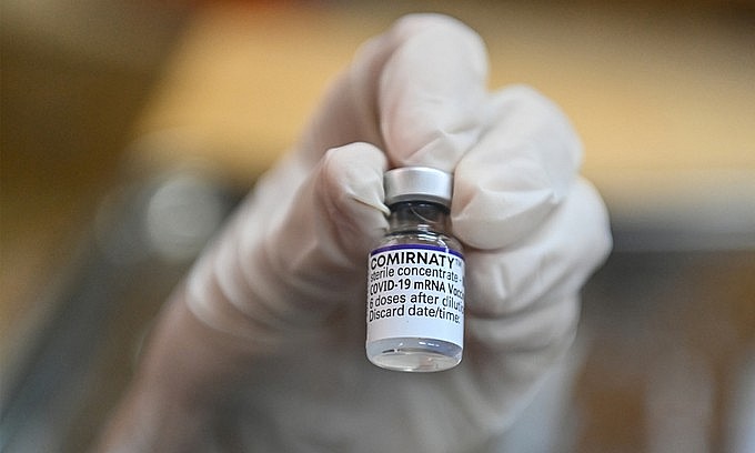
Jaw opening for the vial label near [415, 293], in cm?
1.6 centimetres.

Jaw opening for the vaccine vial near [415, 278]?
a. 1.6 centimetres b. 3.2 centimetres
a

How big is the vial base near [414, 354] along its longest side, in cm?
1.6 centimetres.

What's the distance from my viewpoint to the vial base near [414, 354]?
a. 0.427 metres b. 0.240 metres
b

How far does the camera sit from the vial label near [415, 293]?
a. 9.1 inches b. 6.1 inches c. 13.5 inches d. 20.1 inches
a

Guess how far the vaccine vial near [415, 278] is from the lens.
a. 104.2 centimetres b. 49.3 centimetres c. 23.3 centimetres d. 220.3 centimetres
c

